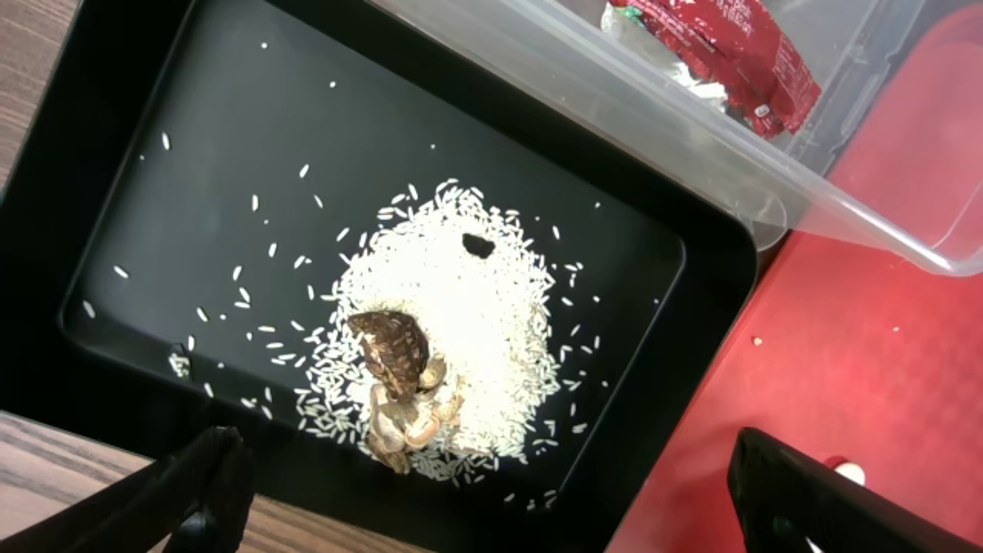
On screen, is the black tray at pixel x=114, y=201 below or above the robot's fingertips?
above
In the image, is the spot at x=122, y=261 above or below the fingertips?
above
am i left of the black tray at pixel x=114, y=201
no
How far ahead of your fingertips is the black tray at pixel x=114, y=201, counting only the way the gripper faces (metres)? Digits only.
0.123
